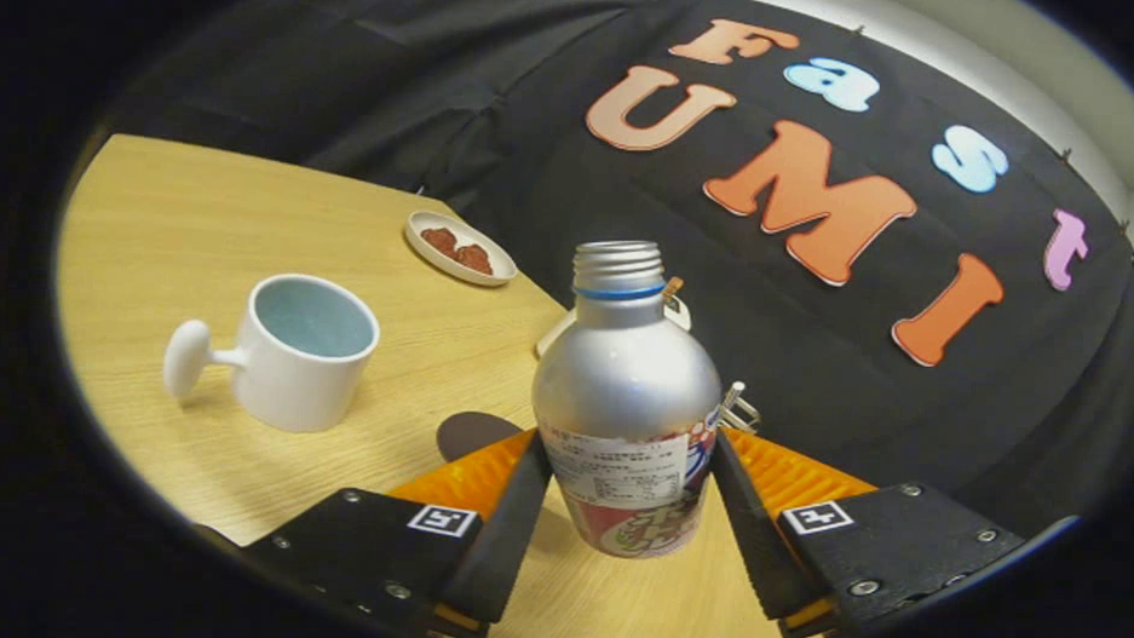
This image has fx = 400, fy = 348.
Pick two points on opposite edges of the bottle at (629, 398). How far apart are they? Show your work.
True span ≈ 5.8 cm
Opposite edges: (533, 384), (717, 411)
Apparent span = √((717 - 533)² + (411 - 384)²) = 186 px
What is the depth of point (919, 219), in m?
0.489
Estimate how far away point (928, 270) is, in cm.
48.4
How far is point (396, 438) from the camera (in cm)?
22.4
